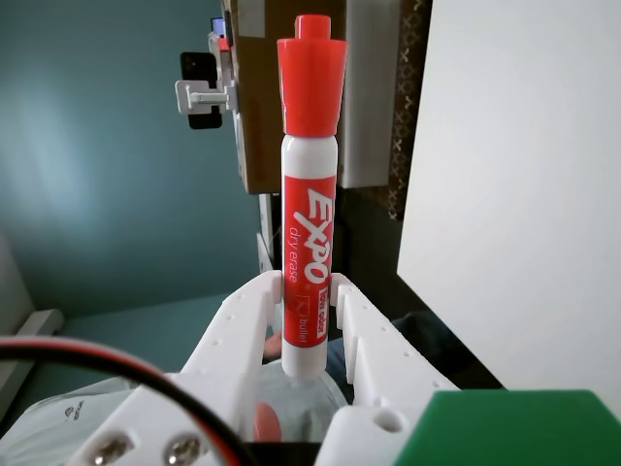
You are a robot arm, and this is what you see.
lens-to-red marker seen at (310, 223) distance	0.4 feet
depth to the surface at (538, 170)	0.9 feet
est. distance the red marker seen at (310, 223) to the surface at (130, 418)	0.3 feet
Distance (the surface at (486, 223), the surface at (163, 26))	8.3 feet
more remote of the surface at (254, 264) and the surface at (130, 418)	The surface at (254, 264)
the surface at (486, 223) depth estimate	1.1 feet
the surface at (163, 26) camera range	7.1 feet
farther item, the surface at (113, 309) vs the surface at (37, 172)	The surface at (113, 309)
